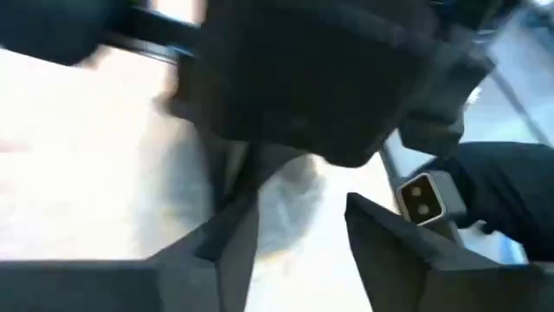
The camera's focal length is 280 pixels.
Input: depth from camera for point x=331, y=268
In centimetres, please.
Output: 25.3
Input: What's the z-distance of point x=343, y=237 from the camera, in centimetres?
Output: 27.2
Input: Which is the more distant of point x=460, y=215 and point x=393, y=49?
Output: point x=460, y=215
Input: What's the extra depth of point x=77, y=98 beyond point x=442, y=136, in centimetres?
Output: 14.9
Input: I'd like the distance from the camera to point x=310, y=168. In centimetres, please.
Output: 30.7
